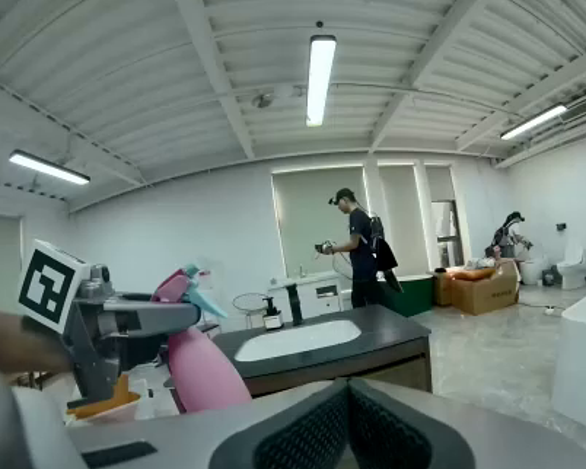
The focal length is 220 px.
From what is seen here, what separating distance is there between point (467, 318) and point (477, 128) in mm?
3129

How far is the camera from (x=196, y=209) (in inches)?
142.66

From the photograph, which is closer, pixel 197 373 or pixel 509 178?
pixel 197 373

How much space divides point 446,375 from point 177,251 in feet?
12.84

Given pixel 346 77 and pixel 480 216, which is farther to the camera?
pixel 480 216

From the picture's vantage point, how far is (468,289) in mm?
2183

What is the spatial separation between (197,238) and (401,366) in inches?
140.18

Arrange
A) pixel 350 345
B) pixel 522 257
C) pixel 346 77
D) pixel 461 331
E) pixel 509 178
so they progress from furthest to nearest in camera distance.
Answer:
pixel 509 178, pixel 522 257, pixel 346 77, pixel 461 331, pixel 350 345

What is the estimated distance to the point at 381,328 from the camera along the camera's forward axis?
69.2cm

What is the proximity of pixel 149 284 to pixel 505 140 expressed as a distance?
700.3 centimetres

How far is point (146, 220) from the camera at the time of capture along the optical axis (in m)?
3.65

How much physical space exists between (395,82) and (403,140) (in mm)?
1428

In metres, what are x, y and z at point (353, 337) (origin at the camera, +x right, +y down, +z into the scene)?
(0.196, 0.348, 0.672)

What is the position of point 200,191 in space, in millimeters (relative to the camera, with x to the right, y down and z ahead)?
(-1521, -716, 3663)

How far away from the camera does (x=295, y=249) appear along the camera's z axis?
3.59 metres

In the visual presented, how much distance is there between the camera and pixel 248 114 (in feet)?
8.95

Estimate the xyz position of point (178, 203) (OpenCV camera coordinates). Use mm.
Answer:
(-1899, -543, 3653)

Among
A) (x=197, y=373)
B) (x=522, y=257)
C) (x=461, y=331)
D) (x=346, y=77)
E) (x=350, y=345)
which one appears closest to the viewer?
(x=197, y=373)

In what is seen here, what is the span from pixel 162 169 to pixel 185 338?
4.10 metres

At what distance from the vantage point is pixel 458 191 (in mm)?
3525

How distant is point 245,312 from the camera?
3315 millimetres

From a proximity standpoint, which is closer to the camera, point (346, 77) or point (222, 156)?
point (346, 77)

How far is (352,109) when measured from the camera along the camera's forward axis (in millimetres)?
2783
